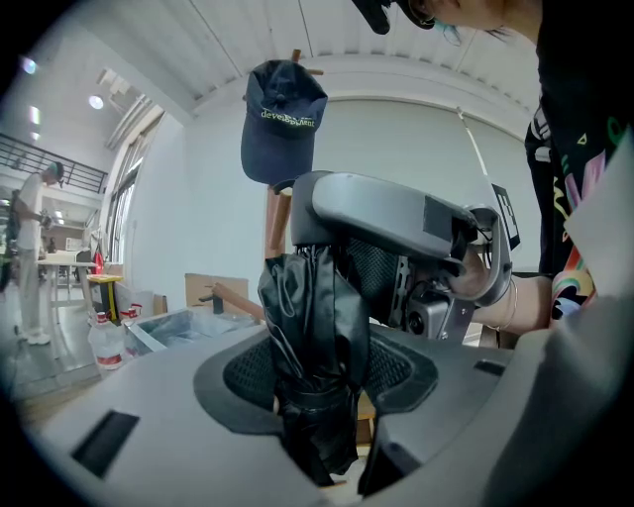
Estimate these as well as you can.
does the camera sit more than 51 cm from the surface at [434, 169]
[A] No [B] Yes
B
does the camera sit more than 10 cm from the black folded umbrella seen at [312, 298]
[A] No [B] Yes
A
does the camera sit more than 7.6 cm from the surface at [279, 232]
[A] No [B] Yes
B
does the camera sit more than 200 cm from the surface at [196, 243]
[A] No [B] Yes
A
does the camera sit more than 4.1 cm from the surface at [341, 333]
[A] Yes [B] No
A
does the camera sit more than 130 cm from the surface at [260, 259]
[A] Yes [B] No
B
